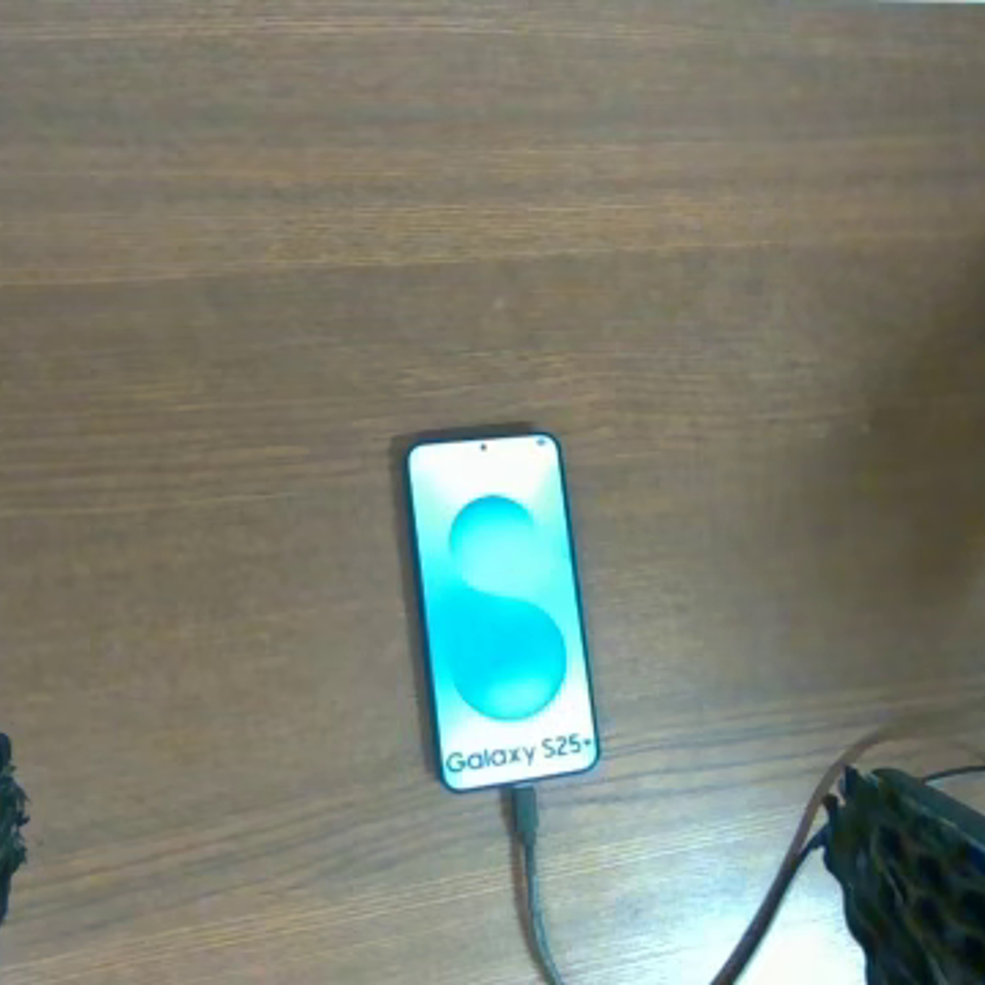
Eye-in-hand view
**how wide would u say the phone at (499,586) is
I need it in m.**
Approx. 0.073 m

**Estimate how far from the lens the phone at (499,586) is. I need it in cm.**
Approx. 40.9 cm

